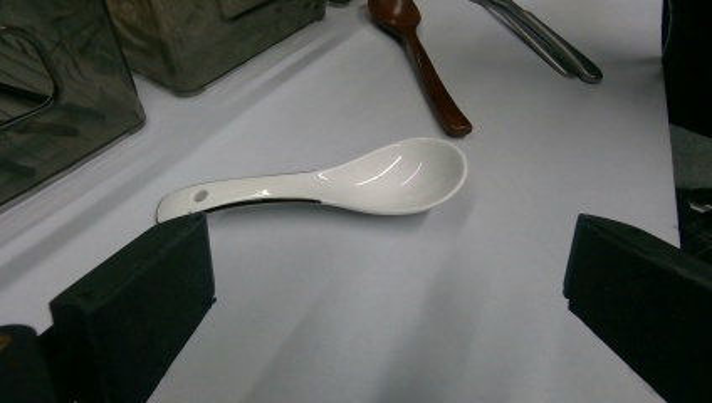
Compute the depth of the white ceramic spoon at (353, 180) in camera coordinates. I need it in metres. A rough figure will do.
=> 0.17 metres
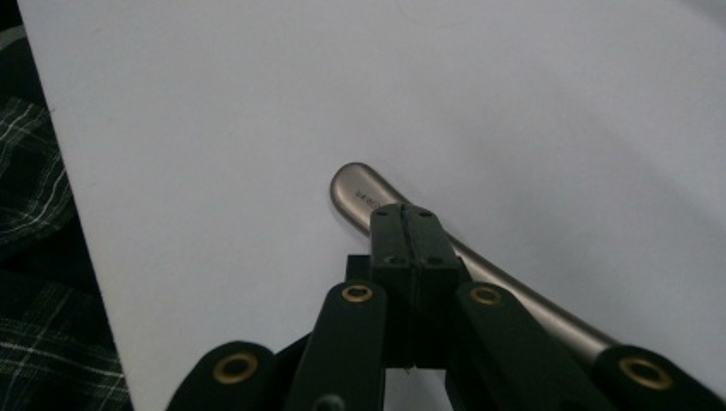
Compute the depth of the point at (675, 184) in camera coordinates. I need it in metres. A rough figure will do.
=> 0.11 metres
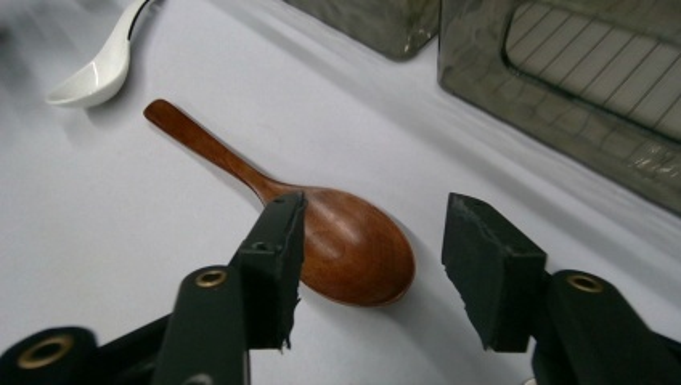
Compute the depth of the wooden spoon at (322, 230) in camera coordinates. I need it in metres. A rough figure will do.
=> 0.13 metres
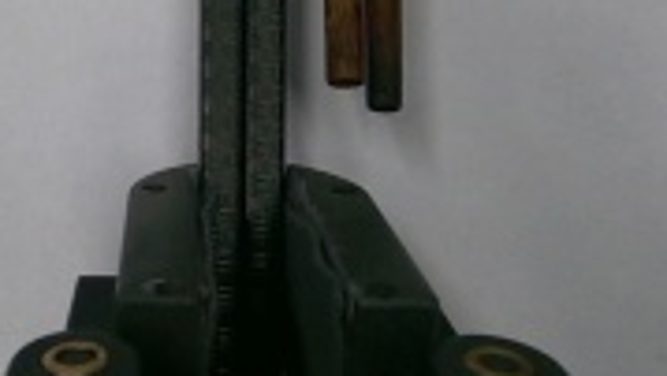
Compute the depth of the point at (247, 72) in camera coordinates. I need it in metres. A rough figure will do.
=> 0.09 metres
